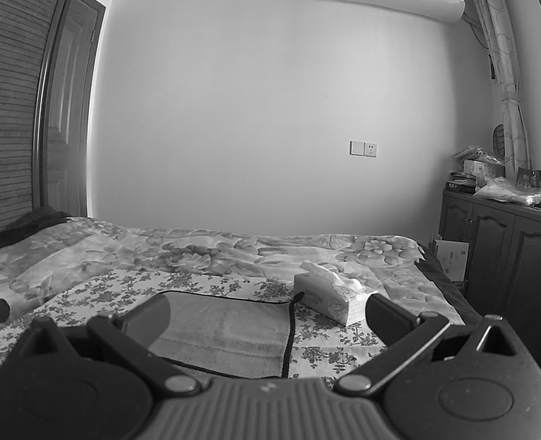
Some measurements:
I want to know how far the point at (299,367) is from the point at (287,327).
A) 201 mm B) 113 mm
B
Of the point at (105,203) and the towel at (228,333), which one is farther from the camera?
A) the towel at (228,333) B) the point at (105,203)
B
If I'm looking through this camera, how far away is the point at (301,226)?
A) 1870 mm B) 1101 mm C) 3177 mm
A
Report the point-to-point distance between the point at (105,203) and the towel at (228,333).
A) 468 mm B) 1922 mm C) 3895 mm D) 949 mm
B
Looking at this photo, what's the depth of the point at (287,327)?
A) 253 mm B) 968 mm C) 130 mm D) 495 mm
D
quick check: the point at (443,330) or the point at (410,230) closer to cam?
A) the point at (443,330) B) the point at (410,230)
A
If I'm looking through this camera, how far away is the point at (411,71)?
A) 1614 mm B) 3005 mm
A
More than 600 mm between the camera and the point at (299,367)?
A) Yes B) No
B
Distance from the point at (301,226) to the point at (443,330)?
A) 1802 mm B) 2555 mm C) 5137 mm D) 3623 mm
A
